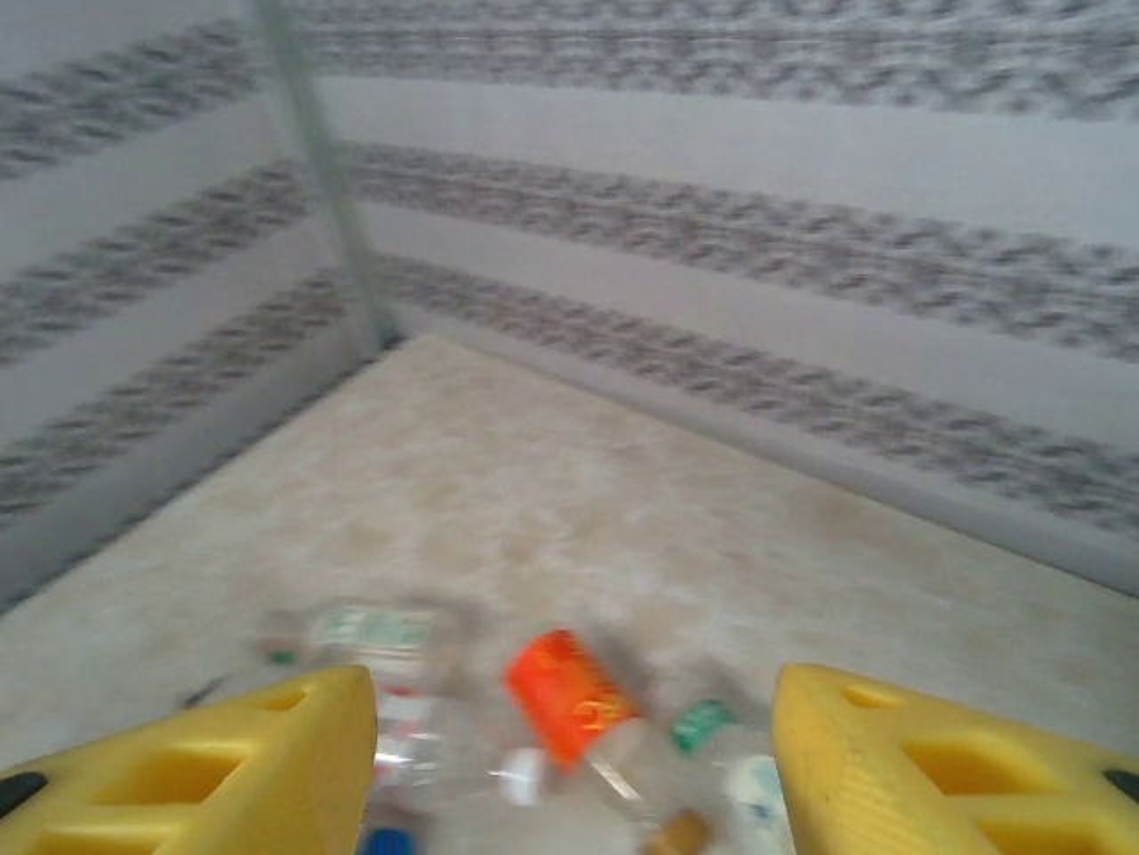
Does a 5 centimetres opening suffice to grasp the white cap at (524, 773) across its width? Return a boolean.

True

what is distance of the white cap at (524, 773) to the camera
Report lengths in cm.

40.4

